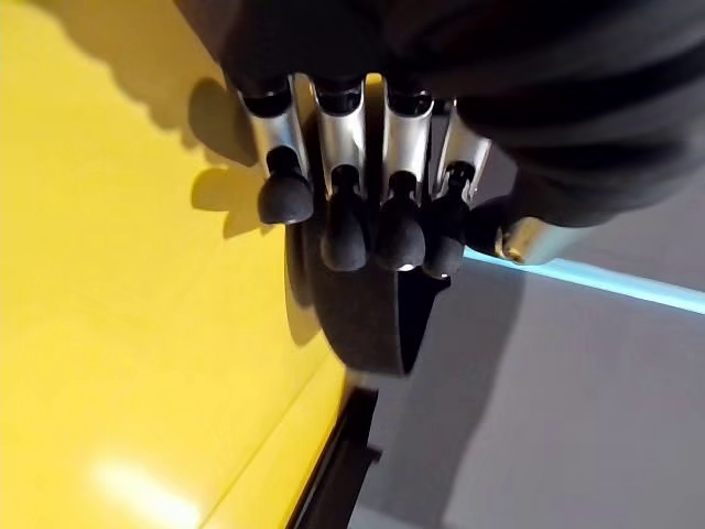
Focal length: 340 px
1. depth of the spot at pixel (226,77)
9.8 centimetres.
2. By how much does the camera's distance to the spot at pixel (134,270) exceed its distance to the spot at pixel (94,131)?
by 2.0 centimetres
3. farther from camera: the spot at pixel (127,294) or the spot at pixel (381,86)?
That would be the spot at pixel (381,86).
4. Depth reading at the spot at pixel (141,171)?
Roughly 8.3 centimetres from the viewpoint.
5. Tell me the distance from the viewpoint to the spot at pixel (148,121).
The spot at pixel (148,121) sits about 8.1 centimetres away.
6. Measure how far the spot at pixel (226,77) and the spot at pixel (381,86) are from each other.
That's roughly 6.1 centimetres.
